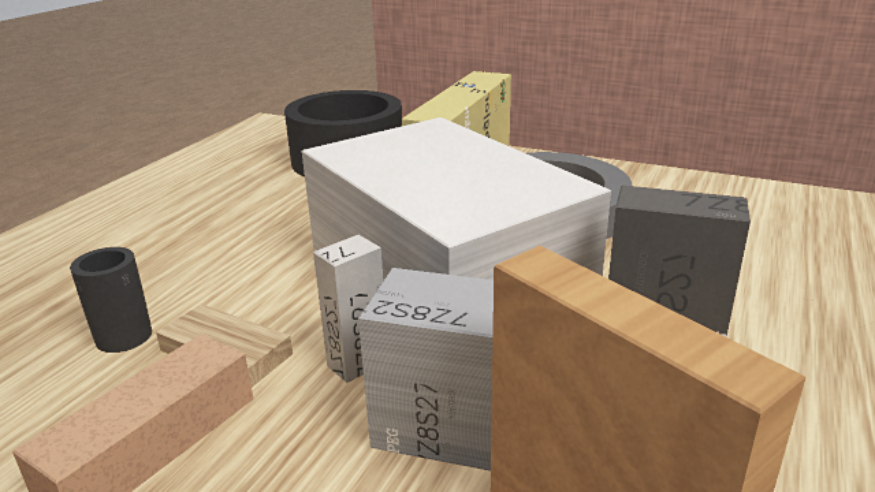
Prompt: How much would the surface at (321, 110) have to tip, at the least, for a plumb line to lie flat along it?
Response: 0°

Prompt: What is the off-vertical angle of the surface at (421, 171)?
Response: 90°

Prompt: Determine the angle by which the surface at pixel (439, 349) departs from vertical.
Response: 0°

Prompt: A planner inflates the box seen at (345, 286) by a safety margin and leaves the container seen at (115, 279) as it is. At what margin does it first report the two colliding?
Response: 0.104 m

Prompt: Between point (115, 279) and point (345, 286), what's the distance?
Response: 0.125 m

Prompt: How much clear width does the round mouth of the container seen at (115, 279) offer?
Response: 0.022 m

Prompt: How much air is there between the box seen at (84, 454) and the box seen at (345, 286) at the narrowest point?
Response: 0.040 m

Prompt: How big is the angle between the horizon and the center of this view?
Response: 28°

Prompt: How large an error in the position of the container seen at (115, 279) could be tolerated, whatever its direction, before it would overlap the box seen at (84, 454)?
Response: 0.055 m

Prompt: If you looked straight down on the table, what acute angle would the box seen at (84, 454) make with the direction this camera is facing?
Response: 34°

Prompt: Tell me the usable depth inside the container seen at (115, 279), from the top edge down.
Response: 0.045 m

